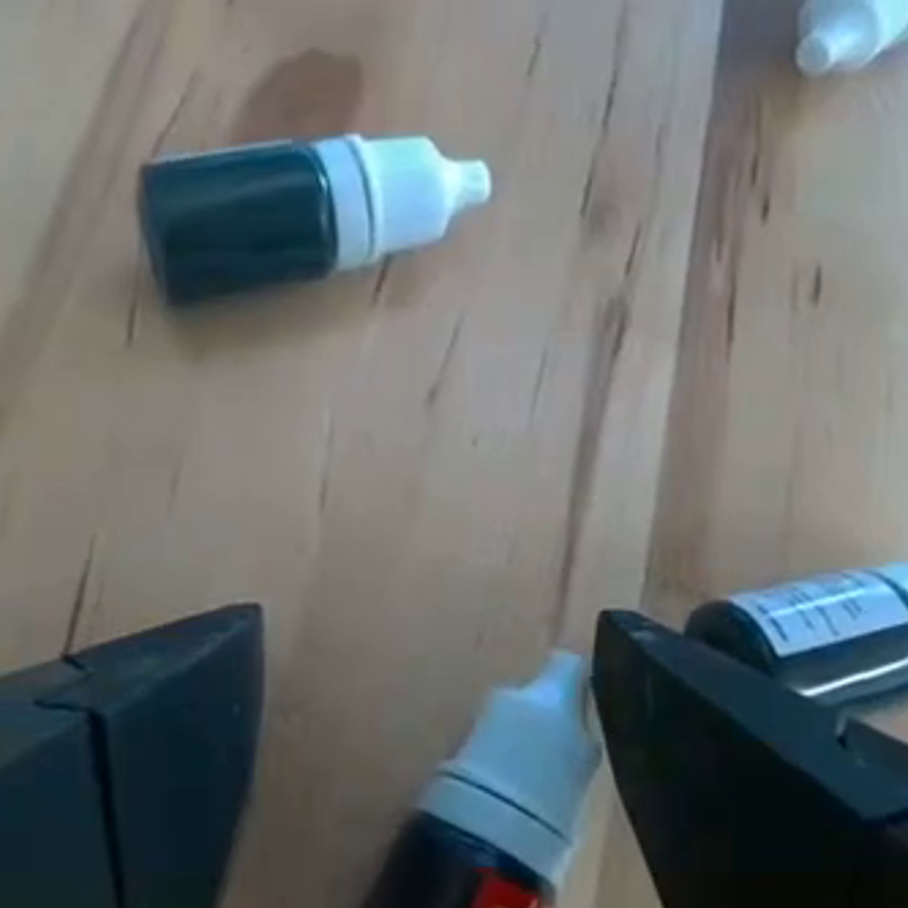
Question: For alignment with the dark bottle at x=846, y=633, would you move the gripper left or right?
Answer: right

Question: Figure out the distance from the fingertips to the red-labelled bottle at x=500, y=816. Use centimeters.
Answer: 2.2

